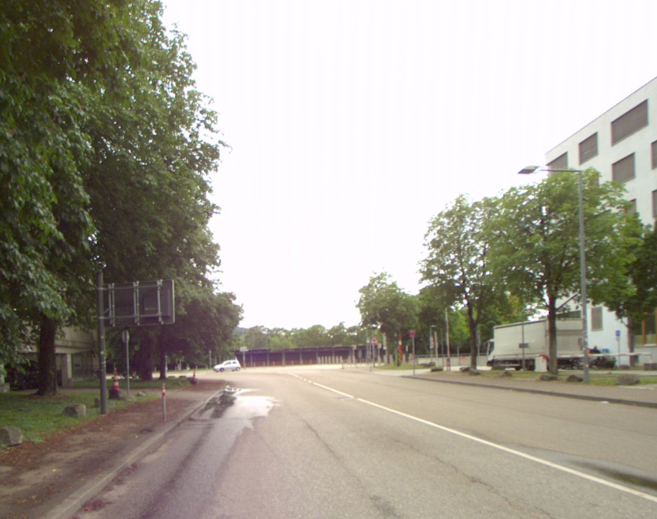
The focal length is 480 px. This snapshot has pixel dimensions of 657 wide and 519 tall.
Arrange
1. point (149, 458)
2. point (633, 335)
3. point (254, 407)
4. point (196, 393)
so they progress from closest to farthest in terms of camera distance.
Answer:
point (149, 458) → point (254, 407) → point (196, 393) → point (633, 335)

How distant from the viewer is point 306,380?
113 ft

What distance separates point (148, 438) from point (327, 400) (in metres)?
10.5

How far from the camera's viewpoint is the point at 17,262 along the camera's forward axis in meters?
7.78

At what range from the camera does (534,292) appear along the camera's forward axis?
25405 millimetres

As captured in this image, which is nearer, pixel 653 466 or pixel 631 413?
pixel 653 466

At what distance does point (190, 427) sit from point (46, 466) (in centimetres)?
549

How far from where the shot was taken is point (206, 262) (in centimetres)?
1783

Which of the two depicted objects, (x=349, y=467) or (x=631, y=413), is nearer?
(x=349, y=467)

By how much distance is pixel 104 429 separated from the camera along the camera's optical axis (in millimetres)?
10427

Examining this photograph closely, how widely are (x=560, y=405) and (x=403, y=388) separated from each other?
8862mm

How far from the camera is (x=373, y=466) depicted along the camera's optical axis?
718 centimetres

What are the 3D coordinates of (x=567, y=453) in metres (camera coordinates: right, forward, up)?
(3.85, 7.97, -3.18)

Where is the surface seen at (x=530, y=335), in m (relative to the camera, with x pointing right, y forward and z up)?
(13.57, 35.07, -5.49)

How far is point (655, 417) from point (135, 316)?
1346 cm

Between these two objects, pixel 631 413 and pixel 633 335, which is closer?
pixel 631 413

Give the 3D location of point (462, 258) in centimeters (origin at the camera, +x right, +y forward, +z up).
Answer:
(763, 3045, -16)

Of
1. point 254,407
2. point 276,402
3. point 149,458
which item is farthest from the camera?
point 276,402

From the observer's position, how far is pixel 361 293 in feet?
185

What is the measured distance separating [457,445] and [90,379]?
27.5m

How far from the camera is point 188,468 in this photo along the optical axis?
688cm

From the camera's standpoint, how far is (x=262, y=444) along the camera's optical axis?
358 inches

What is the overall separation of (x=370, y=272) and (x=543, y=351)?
25.7m
